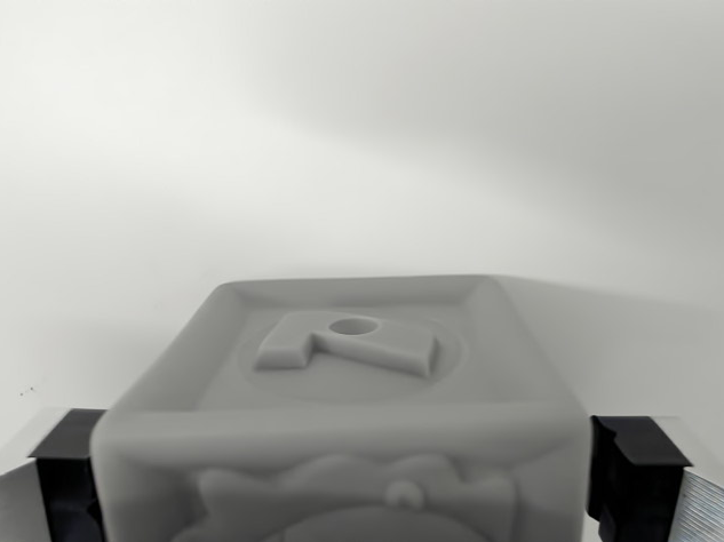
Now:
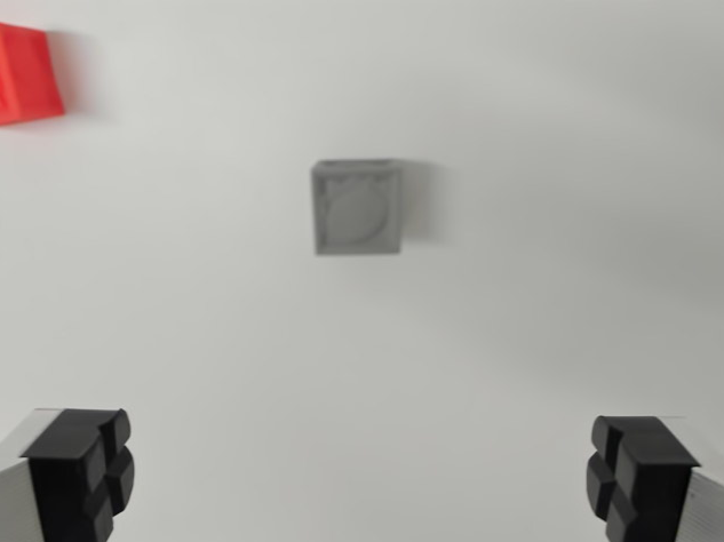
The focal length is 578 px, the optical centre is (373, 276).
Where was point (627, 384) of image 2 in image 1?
out of view
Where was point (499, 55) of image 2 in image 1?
out of view
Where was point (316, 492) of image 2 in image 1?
out of view
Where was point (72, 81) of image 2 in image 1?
out of view
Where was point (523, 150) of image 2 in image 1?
out of view
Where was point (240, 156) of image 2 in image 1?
out of view
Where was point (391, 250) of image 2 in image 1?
out of view
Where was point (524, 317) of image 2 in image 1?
out of view
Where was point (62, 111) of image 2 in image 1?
out of view
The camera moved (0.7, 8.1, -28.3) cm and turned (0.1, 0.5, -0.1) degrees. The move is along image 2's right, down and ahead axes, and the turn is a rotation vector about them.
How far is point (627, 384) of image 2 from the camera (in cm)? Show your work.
In image 1: out of view, so can't triangulate
Depth ≈ 44.4 cm
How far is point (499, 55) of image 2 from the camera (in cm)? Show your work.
In image 1: out of view, so can't triangulate
Depth ≈ 37.8 cm
